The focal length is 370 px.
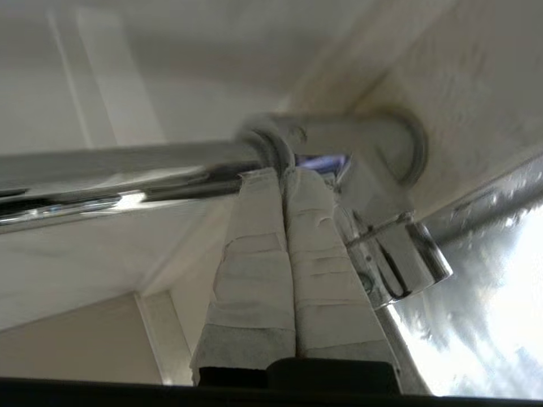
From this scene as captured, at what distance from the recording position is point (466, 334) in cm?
44.8

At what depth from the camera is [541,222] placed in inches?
14.80

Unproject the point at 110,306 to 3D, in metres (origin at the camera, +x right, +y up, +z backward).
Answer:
(-0.259, -0.165, -0.564)

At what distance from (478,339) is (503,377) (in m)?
0.045

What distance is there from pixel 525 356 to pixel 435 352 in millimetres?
98

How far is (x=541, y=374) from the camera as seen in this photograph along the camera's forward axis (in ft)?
1.308

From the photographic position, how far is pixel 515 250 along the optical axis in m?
0.397

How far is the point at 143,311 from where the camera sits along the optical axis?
0.580 m

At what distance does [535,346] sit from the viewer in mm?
398

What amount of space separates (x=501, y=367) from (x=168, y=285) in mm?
455

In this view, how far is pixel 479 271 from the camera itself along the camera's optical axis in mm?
427

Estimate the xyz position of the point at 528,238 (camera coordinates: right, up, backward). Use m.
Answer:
(0.259, -0.036, -0.387)

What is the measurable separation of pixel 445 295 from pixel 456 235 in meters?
0.080

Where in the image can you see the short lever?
(405, 255)

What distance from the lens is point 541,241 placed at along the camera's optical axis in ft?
1.242
